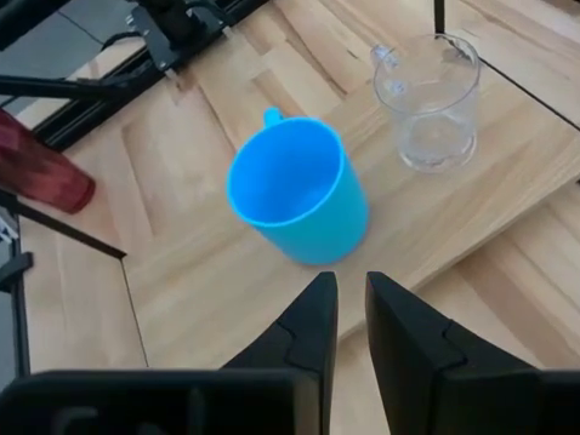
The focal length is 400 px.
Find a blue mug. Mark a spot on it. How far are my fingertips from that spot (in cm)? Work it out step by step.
Where the fingertips would meet: at (359, 287), depth ≈ 10.9 cm
Blue mug: at (295, 193), depth ≈ 34.5 cm
Ahead = object depth - fingertip depth = 34.5 - 10.9 = 23.6 cm
Right of the fingertips ≈ -3.3 cm
Down from the fingertips ≈ -4.2 cm
Total distance = √(ahead² + right² + down²) = √(23.6² + (-3.3)² + (-4.2)²) = 24.2 cm
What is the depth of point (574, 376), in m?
0.04
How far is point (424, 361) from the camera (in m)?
0.07
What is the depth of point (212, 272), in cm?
36.5
